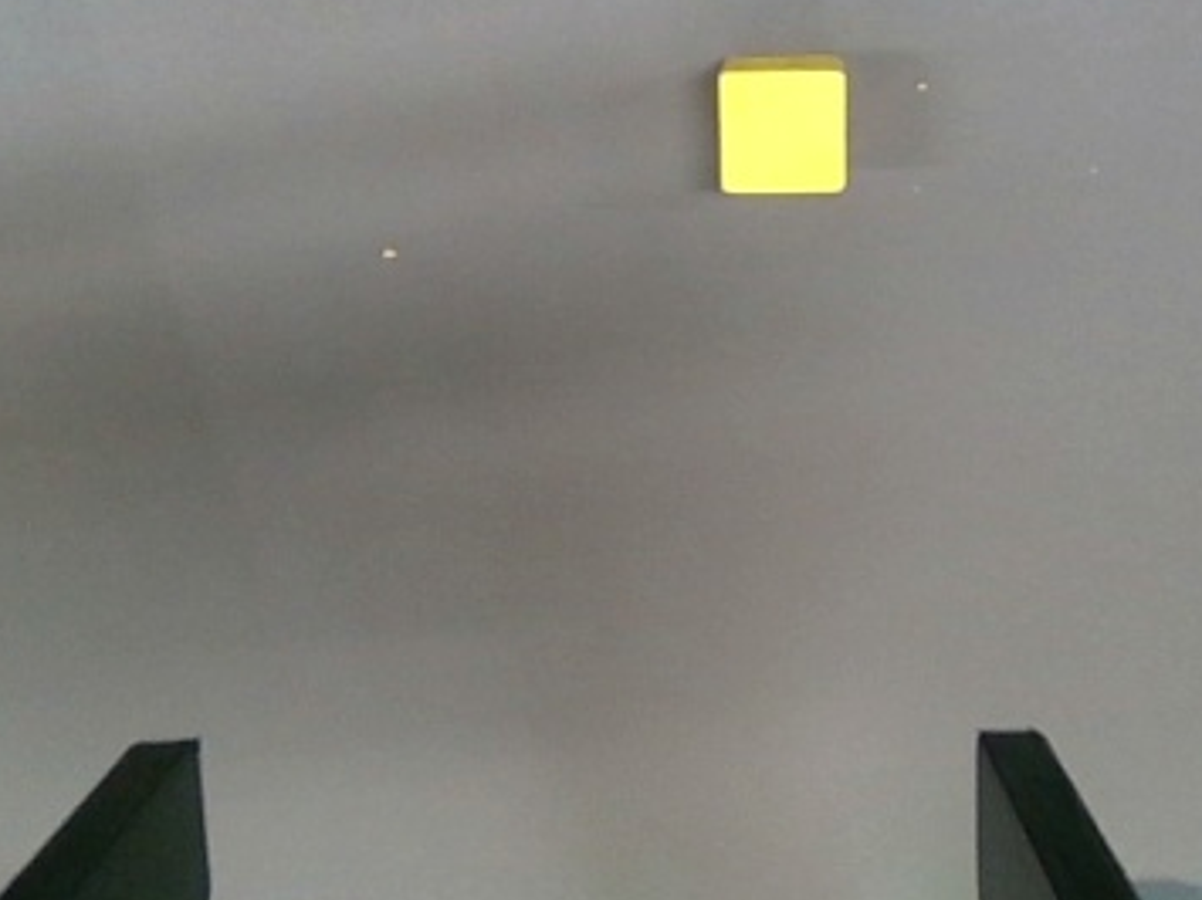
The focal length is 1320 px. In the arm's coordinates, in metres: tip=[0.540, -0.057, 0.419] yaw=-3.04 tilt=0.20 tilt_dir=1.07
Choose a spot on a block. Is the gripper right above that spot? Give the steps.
Block: pixel (780, 123)
Spot straight below the gripper: (749, 171)
Offset right in the picture ≈ 0.013 m
Offset up in the picture ≈ 0.019 m
Picture right, in the arm's axes = (cos(yaw), sin(yaw)) = (cos(-3.04), sin(-3.04)) = (-0.995, -0.101)
Picture up, in the arm's axes = (-sin(yaw), cos(yaw)) = (0.101, -0.995)
Move = offset right × picture right + offset up × picture up = 0.013 × (-0.995, -0.101) + 0.019 × (0.101, -0.995) = (-0.011, -0.020) m
New position = tip + move = (0.540, -0.057) + (-0.011, -0.020) = (0.529, -0.077) m
Distance to move = √((-0.011)² + (-0.020)²) = 0.023 m
Lined up (within 0.02 m)? 0.023 ≥ 0.02, so no
